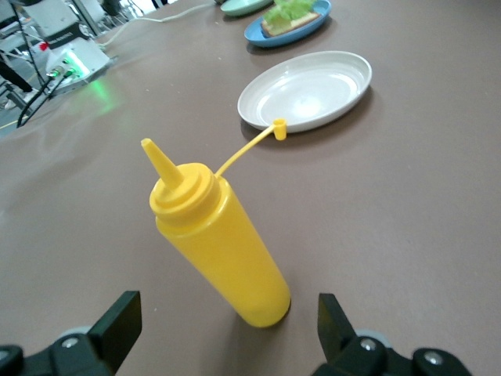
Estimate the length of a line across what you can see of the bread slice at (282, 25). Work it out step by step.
Actual span ≈ 11.4 cm
Edge pixels: (262, 29), (312, 20)
Span in the image = √((312 - 262)² + (29 - 20)²) = 51 px
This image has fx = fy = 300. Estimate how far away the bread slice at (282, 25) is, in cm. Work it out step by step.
Distance = focal length × actual span / span in the image = 300 × 11.4 / 51 = 67.1 cm
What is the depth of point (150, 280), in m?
0.321
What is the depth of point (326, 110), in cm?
41.2
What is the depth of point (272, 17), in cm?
65.2
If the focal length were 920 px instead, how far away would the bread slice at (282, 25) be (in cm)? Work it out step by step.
Distance = focal length × actual span / span in the image = 920 × 11.4 / 51 = 205.6 cm
